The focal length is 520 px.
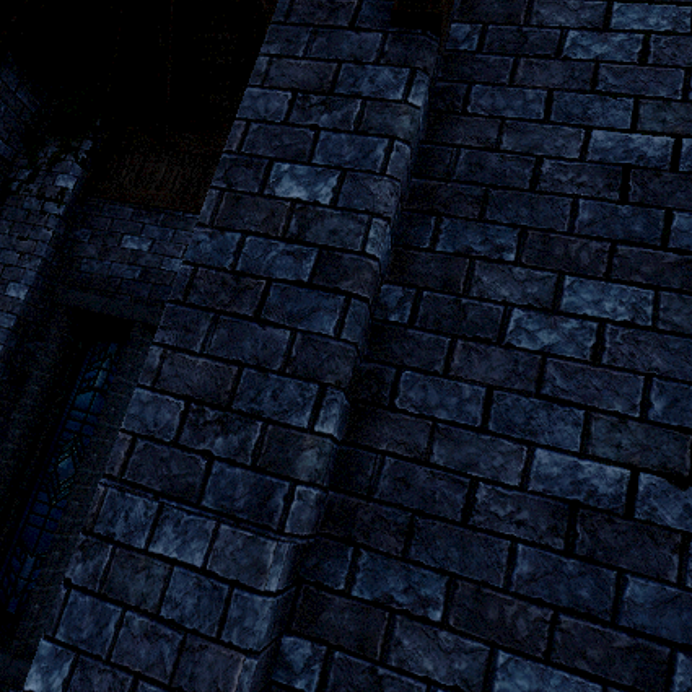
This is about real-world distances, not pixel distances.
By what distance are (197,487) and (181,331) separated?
64 centimetres

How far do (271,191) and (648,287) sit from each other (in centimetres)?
163

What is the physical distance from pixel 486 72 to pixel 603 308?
4.37 feet

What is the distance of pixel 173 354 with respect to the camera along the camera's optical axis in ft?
6.81

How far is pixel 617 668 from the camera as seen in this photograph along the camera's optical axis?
1831mm

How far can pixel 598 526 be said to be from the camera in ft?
6.49

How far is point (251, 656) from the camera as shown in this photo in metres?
1.70

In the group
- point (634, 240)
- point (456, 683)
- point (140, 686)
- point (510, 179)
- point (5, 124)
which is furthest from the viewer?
point (5, 124)

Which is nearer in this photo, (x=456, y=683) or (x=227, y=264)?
(x=456, y=683)

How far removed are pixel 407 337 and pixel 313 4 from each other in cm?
170

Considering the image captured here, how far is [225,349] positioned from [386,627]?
123 centimetres

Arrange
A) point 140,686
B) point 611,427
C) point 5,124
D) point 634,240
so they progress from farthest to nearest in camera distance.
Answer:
point 5,124 → point 634,240 → point 611,427 → point 140,686

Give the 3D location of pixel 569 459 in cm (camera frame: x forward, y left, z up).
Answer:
(206, -85, -44)

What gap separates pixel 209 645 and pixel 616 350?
6.22 ft

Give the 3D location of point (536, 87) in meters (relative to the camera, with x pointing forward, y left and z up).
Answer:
(2.61, -0.91, 1.24)

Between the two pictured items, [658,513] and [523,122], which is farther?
[523,122]

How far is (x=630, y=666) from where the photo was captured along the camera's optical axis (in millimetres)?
1829

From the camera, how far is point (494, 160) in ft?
8.24

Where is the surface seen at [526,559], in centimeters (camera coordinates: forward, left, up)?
(197, -67, -80)

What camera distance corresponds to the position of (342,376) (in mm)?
1996

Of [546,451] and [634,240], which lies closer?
[546,451]

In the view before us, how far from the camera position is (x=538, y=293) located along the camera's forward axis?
228cm

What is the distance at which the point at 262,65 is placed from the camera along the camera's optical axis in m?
2.49
